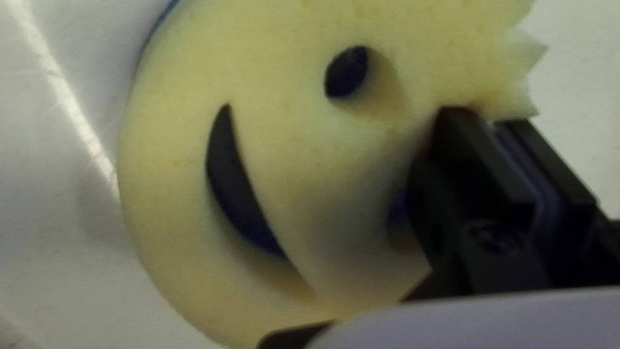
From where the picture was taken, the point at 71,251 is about 7.5 inches away.
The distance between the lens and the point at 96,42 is 6.6 inches.
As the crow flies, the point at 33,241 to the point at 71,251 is 0.4 inches.
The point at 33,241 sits 7.3 inches from the camera.
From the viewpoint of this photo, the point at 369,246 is 6.4 inches away.
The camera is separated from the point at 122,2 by 6.5 inches.
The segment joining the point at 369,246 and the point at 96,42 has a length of 3.4 inches.
